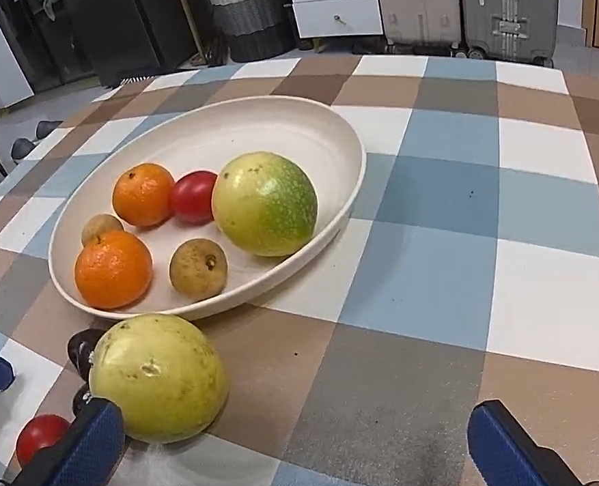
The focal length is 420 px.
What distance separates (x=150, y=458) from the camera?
0.147 meters

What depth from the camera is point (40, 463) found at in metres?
0.068

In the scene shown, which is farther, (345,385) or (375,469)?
(345,385)

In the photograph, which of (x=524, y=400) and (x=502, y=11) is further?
(x=502, y=11)

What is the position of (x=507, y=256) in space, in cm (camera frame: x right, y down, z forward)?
(10.0, 0.4, 18.5)

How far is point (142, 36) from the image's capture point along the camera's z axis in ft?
6.000

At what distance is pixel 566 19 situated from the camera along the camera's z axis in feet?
4.921

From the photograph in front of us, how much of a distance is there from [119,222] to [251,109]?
0.131 meters

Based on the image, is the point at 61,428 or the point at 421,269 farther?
the point at 421,269

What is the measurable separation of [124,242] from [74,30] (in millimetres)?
2450

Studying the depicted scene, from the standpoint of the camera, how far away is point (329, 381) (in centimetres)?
15.9

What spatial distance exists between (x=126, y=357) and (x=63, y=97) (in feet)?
9.603

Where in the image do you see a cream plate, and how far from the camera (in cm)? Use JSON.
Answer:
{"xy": [343, 138], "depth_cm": 24.6}

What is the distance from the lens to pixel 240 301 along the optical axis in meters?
0.173

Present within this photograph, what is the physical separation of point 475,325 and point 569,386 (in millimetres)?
48

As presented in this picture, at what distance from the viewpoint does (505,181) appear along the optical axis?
0.223 metres

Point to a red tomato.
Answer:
(42, 437)

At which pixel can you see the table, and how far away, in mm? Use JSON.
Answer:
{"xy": [550, 260], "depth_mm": 177}

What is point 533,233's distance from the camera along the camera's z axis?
191mm

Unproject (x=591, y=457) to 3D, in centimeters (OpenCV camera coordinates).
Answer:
(10.8, 7.4, 11.0)
